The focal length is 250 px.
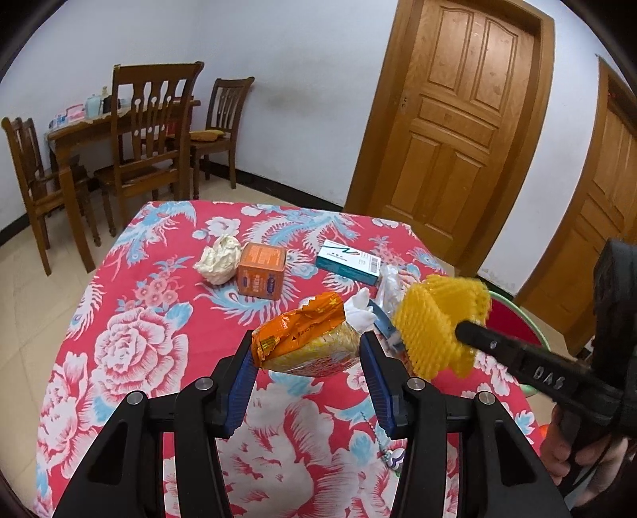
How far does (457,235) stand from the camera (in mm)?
1475

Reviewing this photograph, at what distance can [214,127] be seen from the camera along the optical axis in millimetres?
1621

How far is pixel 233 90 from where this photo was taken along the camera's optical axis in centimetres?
141.9

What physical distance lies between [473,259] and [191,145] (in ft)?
6.374

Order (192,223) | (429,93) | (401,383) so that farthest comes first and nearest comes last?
(429,93) → (192,223) → (401,383)

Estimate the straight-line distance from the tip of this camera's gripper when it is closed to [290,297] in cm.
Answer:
16.1

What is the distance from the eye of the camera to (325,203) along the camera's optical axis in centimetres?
166.6

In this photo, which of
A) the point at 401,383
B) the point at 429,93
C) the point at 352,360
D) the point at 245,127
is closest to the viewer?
the point at 401,383

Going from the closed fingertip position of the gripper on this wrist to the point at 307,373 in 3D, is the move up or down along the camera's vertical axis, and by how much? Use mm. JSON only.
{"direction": "down", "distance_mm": 19}

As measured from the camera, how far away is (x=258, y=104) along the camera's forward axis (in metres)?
1.480

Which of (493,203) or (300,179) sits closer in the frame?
(493,203)

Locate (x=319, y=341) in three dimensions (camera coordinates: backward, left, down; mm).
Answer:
(-102, -3, 29)

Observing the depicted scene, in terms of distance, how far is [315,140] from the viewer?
4.789 ft

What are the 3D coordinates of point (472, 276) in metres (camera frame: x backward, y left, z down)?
(-1.341, -1.024, 0.024)

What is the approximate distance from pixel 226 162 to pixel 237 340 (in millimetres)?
2022

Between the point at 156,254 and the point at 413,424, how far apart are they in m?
0.350

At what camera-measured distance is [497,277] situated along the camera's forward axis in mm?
1254

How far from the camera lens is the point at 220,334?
0.748 feet

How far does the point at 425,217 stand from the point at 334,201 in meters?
0.647

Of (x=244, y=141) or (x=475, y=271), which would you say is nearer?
(x=475, y=271)

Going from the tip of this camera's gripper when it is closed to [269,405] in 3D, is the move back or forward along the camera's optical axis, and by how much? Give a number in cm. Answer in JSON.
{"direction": "forward", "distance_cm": 5.4}

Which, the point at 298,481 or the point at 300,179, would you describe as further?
the point at 300,179

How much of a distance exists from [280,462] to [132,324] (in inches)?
7.79

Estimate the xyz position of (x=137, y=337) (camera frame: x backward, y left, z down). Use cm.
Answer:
(-19.6, 17.7, 6.5)

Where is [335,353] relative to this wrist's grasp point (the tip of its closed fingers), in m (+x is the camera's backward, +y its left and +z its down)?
(0.023, -0.010, 0.002)

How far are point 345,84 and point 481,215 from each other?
3.973 ft

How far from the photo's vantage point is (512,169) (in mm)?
970
